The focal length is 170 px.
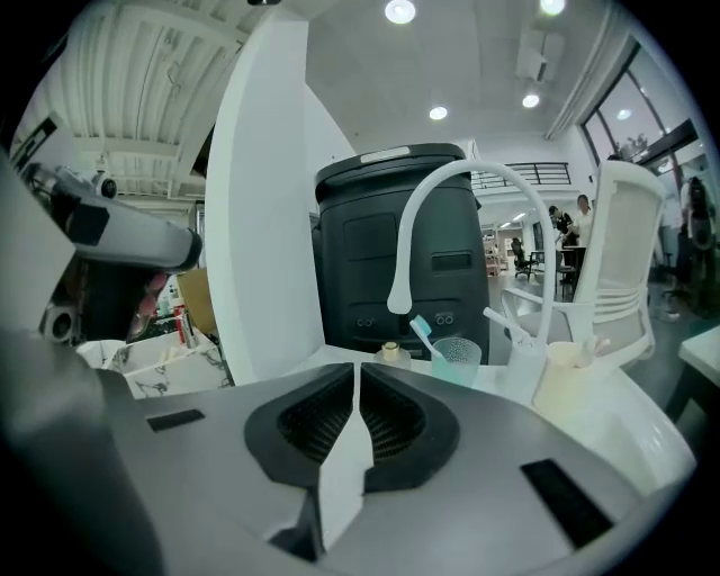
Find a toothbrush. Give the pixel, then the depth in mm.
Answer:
(423, 331), 206 mm

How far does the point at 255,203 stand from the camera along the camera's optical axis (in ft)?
1.087

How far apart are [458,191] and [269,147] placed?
53.4cm

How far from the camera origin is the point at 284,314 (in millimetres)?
393

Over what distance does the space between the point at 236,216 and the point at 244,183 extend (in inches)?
3.21

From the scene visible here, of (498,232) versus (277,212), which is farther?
(498,232)

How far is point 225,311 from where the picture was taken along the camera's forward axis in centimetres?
34.0

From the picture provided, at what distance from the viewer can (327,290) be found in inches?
22.14

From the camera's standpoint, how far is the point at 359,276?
0.501 metres

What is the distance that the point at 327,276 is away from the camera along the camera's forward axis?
556mm

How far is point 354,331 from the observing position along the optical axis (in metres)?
0.526

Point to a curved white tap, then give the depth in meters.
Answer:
(406, 249), 0.188 meters

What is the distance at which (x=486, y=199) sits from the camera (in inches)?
169.59

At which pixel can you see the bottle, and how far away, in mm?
[394, 353], 273 mm

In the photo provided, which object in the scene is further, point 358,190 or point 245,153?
point 358,190

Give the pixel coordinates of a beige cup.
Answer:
[568, 381]

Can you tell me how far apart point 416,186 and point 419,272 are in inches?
9.78

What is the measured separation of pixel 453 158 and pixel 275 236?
0.512 meters

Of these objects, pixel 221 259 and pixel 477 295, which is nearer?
pixel 221 259

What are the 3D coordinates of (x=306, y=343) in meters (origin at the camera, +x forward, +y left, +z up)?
(0.449, 0.144, -0.172)

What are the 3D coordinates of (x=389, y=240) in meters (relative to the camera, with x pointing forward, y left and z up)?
(0.460, -0.089, 0.118)
